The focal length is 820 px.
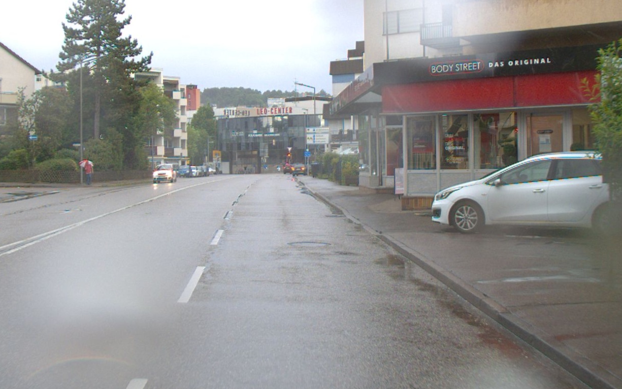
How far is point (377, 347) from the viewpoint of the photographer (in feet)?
22.5

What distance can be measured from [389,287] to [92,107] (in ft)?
202

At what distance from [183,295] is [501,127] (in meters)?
17.2

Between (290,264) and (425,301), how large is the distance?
129 inches

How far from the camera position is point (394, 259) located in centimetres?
1256

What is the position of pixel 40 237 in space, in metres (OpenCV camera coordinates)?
(-5.15, 0.78, 15.52)

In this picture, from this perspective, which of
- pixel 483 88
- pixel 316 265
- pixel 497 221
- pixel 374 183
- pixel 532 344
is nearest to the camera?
pixel 532 344

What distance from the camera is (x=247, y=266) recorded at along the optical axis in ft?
39.0

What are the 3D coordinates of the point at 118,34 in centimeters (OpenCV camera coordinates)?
(-1592, -1264, 6690)

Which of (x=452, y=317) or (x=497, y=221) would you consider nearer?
(x=452, y=317)

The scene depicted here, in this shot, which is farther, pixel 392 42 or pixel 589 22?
pixel 392 42

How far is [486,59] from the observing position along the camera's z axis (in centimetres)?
2023

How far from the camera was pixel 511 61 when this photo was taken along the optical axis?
20.0 meters

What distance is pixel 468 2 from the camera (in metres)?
20.5

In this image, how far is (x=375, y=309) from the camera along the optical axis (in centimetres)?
858

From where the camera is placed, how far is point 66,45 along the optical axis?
6529cm

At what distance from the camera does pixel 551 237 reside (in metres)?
15.0

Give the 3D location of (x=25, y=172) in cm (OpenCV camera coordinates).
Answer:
(-1956, -139, 5559)

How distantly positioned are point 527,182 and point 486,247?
2.62 meters

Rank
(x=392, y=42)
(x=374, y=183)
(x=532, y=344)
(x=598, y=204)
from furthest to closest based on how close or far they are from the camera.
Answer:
(x=392, y=42) > (x=374, y=183) > (x=598, y=204) > (x=532, y=344)

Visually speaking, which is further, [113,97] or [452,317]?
[113,97]

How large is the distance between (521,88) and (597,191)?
20.8ft

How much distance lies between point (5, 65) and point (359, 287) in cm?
6513
